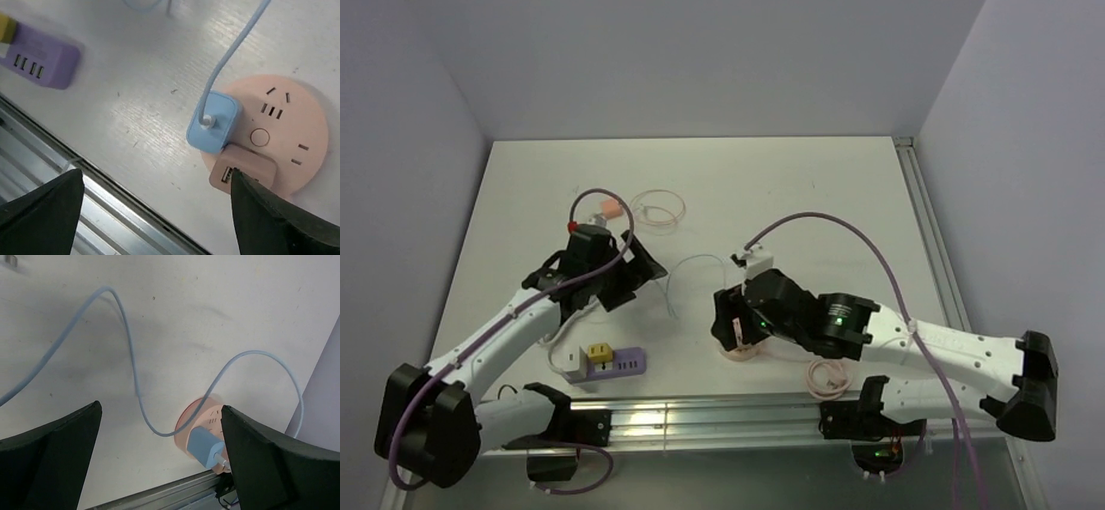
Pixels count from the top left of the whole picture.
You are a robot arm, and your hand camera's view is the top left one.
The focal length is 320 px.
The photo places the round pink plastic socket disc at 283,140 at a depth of 251 millimetres.
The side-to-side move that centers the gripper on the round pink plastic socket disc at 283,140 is 96 millimetres to the right.
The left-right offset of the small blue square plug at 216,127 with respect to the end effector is 39 millimetres to the right.
